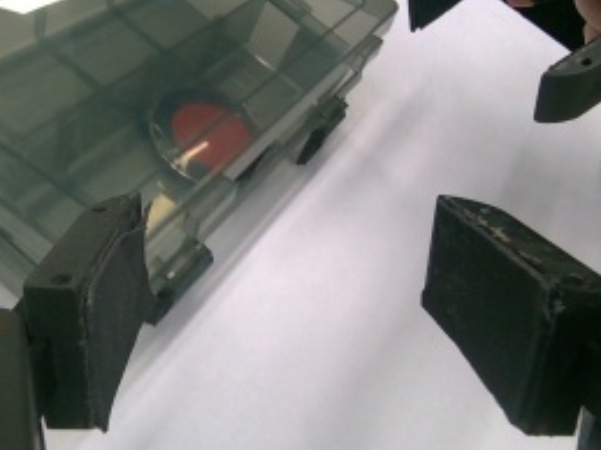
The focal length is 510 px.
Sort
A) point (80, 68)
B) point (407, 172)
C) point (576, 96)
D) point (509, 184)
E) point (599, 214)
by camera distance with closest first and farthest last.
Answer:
point (576, 96)
point (80, 68)
point (407, 172)
point (509, 184)
point (599, 214)

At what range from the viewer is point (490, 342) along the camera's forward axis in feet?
0.29

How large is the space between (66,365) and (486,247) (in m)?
0.07

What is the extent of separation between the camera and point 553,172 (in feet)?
1.21

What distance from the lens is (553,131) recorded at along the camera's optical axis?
39.5 centimetres

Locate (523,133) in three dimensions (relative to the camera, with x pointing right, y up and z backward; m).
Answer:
(0.155, 0.065, -0.376)

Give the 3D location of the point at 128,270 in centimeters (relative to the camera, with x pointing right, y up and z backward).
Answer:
(-3.2, -0.8, -9.2)

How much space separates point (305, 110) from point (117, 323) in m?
0.15

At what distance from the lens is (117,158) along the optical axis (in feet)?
0.71

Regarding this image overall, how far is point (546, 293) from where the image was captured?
0.249 ft

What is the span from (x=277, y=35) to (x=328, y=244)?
12.1 cm

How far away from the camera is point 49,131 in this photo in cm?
20.7

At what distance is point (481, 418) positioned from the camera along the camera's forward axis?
23.7 cm

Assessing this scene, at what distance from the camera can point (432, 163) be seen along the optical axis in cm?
31.5

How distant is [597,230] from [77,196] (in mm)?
323

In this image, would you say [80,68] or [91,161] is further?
[80,68]

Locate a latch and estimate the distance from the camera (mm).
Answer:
[179, 270], 167 mm

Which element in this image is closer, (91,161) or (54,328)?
(54,328)
